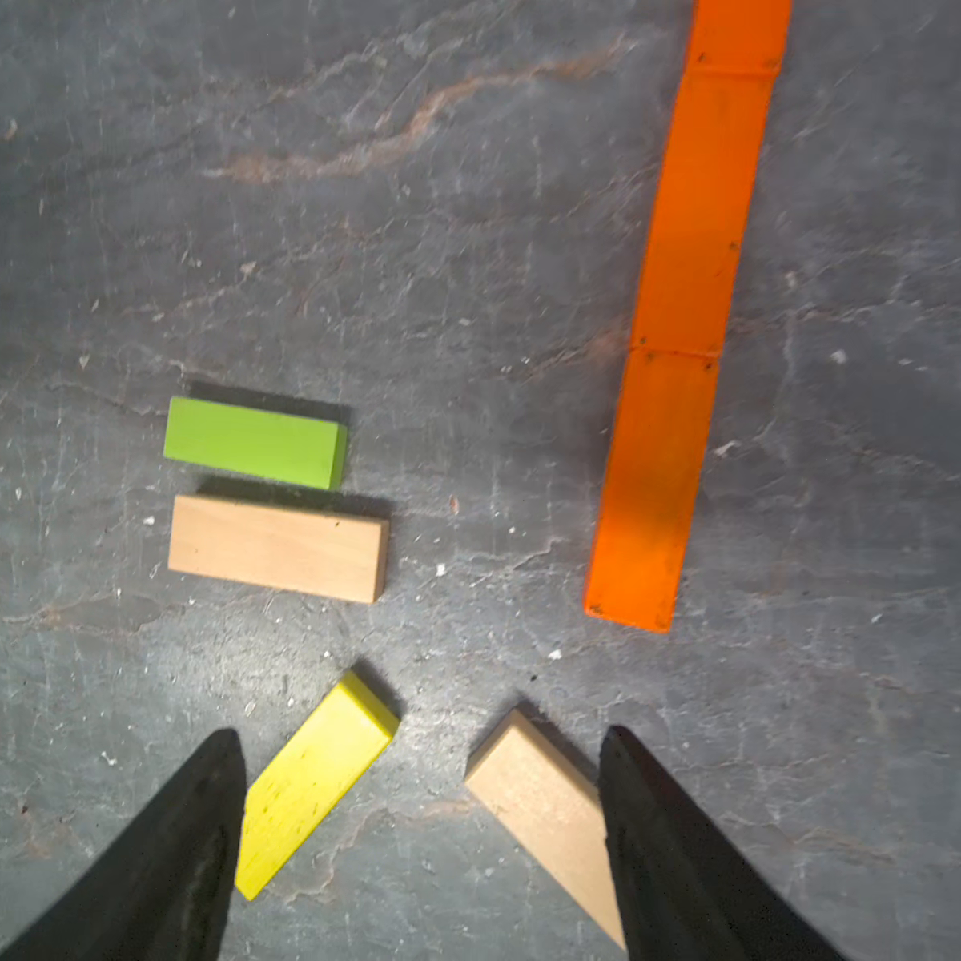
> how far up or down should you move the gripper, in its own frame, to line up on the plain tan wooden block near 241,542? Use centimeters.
3.7 cm down
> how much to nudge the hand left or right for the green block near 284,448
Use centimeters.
5.8 cm left
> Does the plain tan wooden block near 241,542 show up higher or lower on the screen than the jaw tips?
higher
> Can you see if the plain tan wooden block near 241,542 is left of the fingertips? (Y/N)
Y
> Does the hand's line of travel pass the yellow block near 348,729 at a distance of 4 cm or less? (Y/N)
N
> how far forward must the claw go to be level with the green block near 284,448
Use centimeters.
13.6 cm
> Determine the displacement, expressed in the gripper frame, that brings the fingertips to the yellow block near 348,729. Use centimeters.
3.1 cm left, 9.2 cm down, 8.3 cm forward
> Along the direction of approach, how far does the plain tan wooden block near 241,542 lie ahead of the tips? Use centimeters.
12.1 cm
